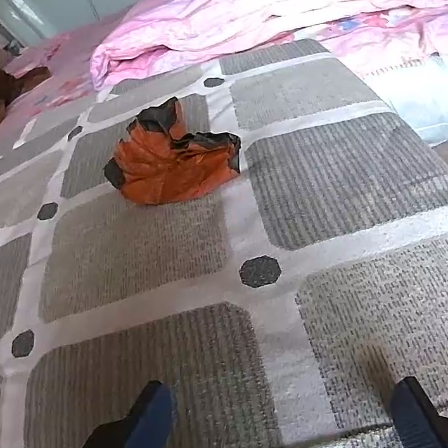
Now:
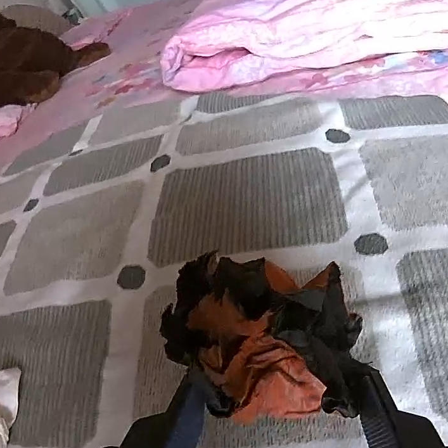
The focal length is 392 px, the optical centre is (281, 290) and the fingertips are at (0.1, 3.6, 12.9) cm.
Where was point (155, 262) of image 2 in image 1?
[66, 197]
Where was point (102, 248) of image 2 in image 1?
[28, 201]
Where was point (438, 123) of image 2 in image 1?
[303, 55]
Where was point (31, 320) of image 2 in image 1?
out of view
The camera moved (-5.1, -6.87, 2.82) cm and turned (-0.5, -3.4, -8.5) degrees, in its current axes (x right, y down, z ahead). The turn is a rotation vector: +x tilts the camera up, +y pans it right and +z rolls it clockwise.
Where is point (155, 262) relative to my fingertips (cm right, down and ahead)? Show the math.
Match in image 1: (66, 197)
Lens distortion: too large to triangulate
Depth ≈ 20.8 cm
Right of the camera ≈ -7.0 cm
Down from the camera ≈ -1.5 cm
Offset = (right, down, depth) − fingertips = (-7.0, -1.5, 20.8) − (0.1, 3.6, 12.9) = (-7.1, -5.1, 7.9) cm
Between the fingers? no
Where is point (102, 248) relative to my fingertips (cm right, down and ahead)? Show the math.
Match in image 1: (28, 201)
Lens distortion: too large to triangulate
Depth ≈ 22.3 cm
Right of the camera ≈ -11.0 cm
Down from the camera ≈ -2.6 cm
Offset = (right, down, depth) − fingertips = (-11.0, -2.6, 22.3) − (0.1, 3.6, 12.9) = (-11.1, -6.2, 9.4) cm
Between the fingers? no
